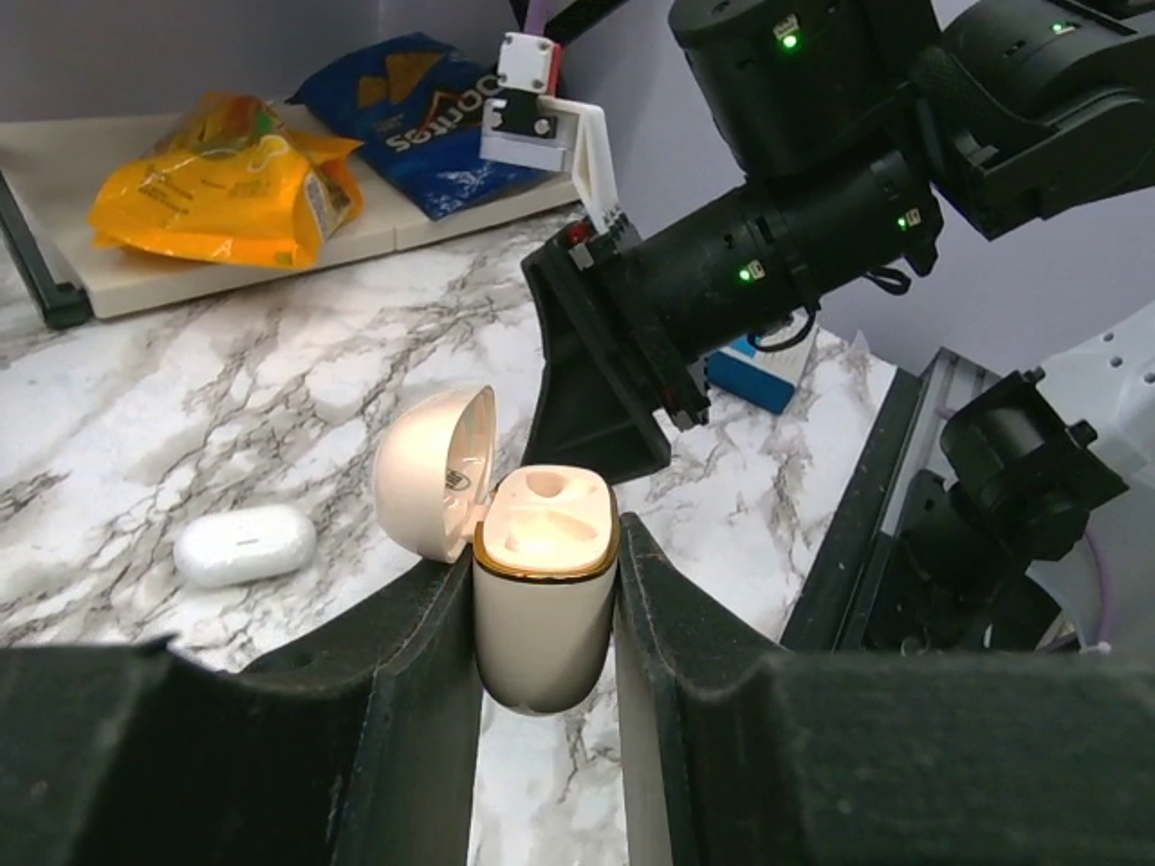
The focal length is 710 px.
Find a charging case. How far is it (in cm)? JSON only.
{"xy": [544, 533], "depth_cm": 11.2}
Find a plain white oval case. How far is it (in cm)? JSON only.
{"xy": [246, 545], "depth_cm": 35.5}
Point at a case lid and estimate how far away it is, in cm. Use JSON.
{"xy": [435, 455], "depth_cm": 10.1}
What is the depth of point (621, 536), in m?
0.126
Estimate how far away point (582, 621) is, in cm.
10.4
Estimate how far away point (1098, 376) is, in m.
0.371
